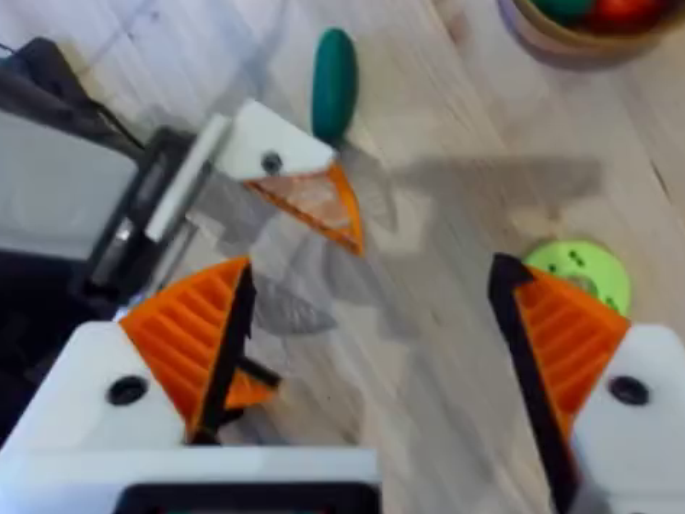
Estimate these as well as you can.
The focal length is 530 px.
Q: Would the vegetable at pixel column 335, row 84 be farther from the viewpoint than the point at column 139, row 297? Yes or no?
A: yes
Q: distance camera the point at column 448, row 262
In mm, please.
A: The camera is 444 millimeters from the point at column 448, row 262.
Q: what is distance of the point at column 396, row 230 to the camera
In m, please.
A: It's roughly 0.446 meters from the lens.
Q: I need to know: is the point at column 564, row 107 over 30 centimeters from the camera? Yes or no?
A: yes
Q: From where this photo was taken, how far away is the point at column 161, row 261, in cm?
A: Depth: 29.8 centimeters.
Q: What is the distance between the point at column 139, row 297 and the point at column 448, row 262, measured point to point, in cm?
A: About 24.9 centimeters, straight-line.
